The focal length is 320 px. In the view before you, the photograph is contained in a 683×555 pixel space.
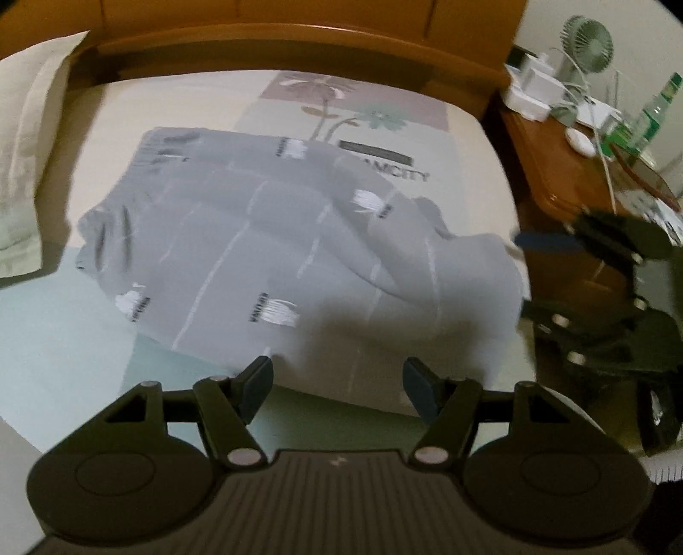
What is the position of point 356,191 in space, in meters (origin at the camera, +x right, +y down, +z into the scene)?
(0.013, -0.072, 0.228)

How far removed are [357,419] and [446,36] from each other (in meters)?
0.453

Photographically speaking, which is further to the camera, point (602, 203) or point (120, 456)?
point (602, 203)

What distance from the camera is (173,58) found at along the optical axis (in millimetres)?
348

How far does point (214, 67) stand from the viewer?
1.223 feet

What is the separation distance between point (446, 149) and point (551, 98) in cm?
24.1

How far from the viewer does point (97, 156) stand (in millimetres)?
240

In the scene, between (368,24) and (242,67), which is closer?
(368,24)

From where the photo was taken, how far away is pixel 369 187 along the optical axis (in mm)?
231

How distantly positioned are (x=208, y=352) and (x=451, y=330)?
0.478ft

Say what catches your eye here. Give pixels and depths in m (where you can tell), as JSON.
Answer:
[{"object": "pillow", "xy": [30, 141]}, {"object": "grey garment", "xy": [265, 238], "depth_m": 0.204}, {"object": "bed", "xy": [448, 127], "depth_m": 0.342}]

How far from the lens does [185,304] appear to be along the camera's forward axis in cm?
17.8

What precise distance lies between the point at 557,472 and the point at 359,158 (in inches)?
9.83

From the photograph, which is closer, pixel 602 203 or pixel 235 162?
pixel 235 162

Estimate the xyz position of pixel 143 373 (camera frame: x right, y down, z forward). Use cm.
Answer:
(-11.3, 4.9, 15.5)

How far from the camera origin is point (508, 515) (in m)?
0.041

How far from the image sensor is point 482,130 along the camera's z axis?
36.7cm

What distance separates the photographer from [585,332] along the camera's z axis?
0.140m
